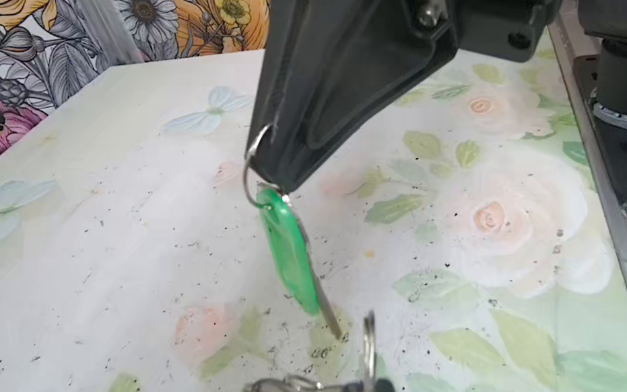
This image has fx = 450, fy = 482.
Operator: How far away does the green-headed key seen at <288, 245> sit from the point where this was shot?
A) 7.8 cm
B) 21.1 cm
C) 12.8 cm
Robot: C
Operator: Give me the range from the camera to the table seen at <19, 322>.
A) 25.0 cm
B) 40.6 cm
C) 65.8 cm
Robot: B
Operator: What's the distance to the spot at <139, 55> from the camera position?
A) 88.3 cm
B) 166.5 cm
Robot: A
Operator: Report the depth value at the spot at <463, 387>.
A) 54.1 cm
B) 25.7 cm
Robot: B
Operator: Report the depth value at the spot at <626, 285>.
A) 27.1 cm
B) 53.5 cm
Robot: A
